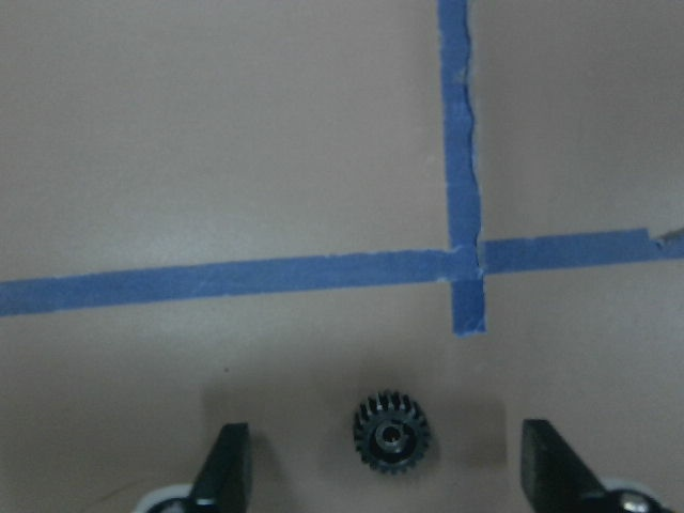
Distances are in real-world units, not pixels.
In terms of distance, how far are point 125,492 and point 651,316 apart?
0.553ft

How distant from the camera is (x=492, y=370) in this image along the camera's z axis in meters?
0.150

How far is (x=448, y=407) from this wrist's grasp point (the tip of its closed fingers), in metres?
0.024

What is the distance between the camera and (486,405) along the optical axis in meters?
0.151

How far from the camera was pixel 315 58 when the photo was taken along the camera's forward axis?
0.140 meters

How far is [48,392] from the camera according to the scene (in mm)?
148

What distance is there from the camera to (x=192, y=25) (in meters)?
0.138

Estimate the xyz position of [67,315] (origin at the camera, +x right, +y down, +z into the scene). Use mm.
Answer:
(-81, 17, 146)

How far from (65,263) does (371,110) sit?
0.325 feet

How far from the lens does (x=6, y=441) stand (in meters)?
0.149

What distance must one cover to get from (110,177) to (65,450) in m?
0.083

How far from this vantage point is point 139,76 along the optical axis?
0.458ft

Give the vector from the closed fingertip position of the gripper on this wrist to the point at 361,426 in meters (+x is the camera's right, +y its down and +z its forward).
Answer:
(-0.008, -0.008, -0.015)

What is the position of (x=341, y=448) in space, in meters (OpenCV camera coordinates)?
(-0.001, 0.058, 0.151)

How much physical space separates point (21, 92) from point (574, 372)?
18.1cm

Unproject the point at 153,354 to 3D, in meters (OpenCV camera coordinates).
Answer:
(-0.057, 0.028, 0.147)

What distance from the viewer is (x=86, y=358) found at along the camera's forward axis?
5.78 inches

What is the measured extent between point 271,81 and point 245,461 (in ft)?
0.354

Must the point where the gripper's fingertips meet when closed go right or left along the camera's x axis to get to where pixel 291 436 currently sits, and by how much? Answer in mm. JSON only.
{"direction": "left", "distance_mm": 29}

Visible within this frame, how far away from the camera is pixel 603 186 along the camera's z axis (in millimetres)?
145

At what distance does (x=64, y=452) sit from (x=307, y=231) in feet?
0.327
